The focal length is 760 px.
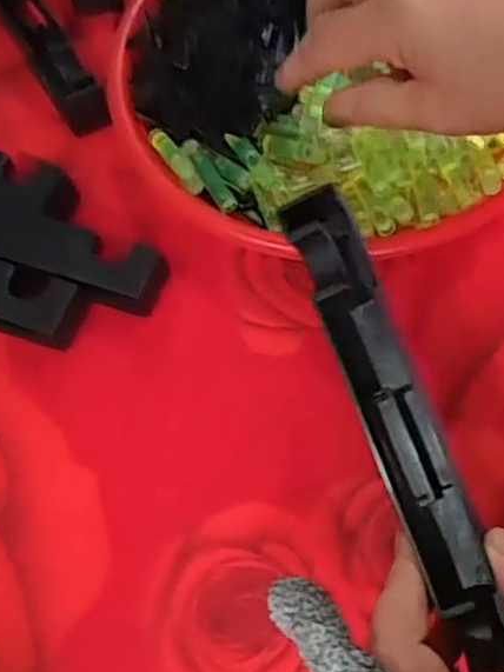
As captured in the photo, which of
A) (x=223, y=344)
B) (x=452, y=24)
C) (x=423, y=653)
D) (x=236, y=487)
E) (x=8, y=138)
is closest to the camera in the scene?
(x=423, y=653)

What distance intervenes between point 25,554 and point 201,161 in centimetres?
21.8

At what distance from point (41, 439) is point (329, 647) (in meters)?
0.21

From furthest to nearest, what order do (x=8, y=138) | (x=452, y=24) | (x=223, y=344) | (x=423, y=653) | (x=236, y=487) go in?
(x=8, y=138) → (x=223, y=344) → (x=236, y=487) → (x=452, y=24) → (x=423, y=653)

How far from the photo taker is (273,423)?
0.38m

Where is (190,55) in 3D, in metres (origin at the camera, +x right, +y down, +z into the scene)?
(-0.030, -0.143, 0.427)

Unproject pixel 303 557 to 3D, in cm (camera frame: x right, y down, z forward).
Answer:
(2.4, 10.4, 34.6)

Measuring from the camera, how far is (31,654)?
350 millimetres

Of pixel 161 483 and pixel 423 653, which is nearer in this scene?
pixel 423 653

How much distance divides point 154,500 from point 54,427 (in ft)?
0.21

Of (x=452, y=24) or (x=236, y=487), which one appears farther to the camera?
(x=236, y=487)

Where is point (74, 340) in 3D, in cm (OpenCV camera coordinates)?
(-9.0, 0.4, 41.1)

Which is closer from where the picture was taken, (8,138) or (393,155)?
(393,155)

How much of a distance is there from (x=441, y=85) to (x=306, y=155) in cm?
11.2

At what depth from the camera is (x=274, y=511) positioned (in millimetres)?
357

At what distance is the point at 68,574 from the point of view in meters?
0.36

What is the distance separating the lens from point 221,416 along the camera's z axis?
0.38m

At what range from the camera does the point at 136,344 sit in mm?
408

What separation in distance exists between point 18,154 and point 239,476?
0.768 feet

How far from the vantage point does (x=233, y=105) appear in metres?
0.42

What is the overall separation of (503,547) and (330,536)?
10.9cm

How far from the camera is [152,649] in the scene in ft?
1.12

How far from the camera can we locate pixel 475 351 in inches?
14.89
